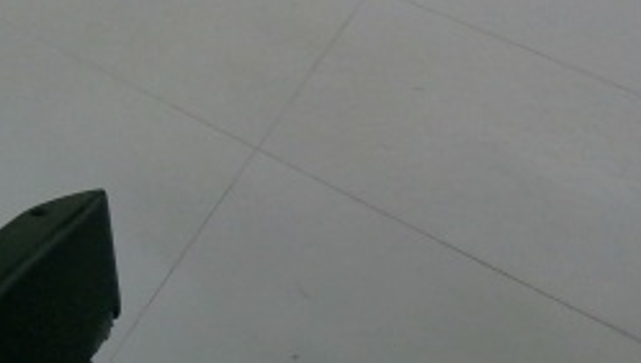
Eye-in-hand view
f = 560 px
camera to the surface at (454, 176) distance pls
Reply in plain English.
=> The surface at (454, 176) sits about 20.4 cm away.
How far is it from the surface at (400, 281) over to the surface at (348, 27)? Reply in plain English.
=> They're about 11.1 cm apart.
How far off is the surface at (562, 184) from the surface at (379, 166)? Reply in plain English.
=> Estimated: 6.6 cm.
